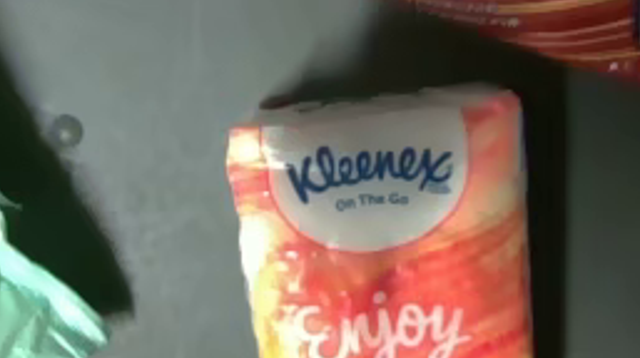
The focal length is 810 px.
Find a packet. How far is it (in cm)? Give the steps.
Pixel: (374, 185)
Edge pixels: (250, 293), (527, 267)
Span in pixels = sqrt((527 - 250)^2 + (293 - 267)^2) = 278 px
True span: about 5.2 cm
Depth = focal length * true span / span in pixels = 810 * 5.2 / 278 = 15.2 cm
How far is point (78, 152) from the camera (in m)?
0.17
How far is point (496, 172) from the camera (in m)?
0.15
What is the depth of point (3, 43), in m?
0.16
